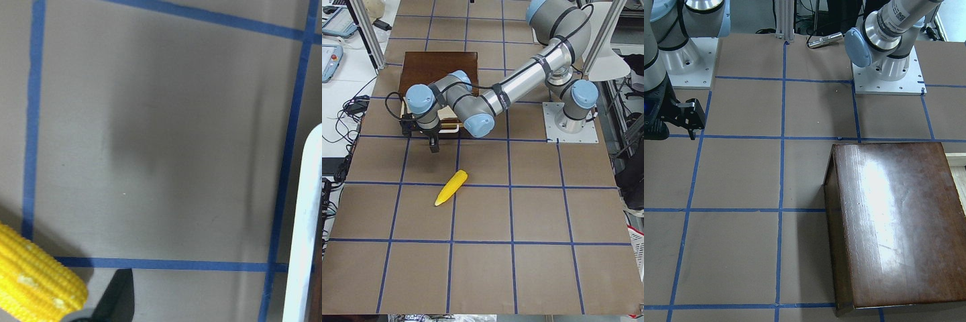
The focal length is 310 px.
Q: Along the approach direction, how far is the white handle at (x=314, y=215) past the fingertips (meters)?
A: ~0.014 m
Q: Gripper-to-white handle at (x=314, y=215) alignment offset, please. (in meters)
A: right 0.049 m and up 0.027 m
